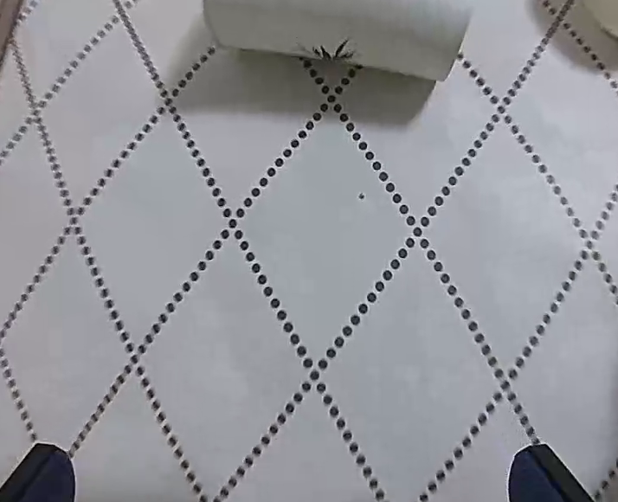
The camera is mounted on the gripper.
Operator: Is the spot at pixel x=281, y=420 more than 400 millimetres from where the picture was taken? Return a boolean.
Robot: false
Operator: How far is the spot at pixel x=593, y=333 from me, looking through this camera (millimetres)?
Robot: The spot at pixel x=593, y=333 lies at roughly 171 millimetres from the camera.
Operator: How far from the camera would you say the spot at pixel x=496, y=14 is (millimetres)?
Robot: From the viewpoint of this photo, the spot at pixel x=496, y=14 is 204 millimetres away.
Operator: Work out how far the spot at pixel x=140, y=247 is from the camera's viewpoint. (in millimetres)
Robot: The distance from the camera to the spot at pixel x=140, y=247 is 194 millimetres.
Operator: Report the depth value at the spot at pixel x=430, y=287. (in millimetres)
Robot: The spot at pixel x=430, y=287 has a depth from the camera of 181 millimetres.
